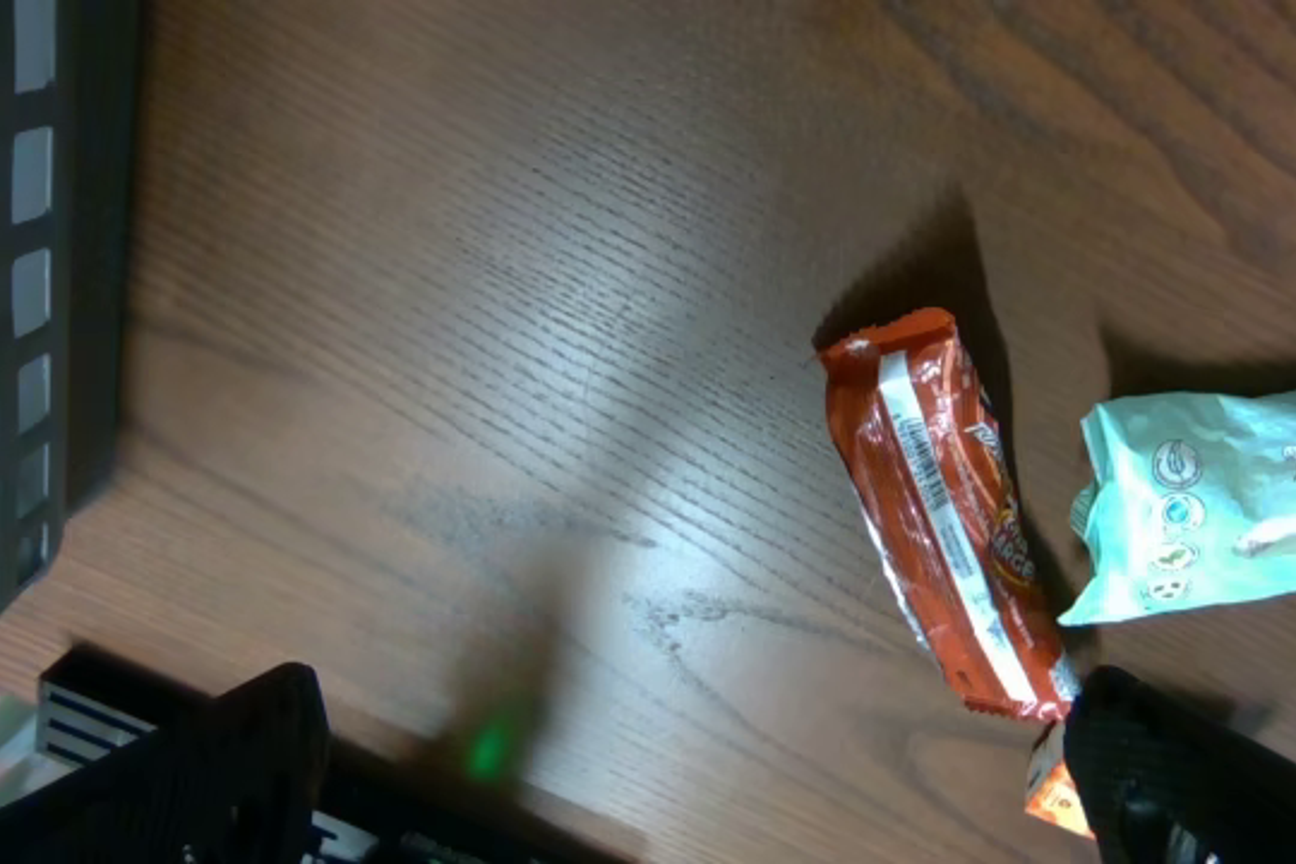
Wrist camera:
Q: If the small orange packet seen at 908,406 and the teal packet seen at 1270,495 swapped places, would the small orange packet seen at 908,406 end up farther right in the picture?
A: yes
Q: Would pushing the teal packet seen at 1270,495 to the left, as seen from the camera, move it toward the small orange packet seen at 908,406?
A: yes
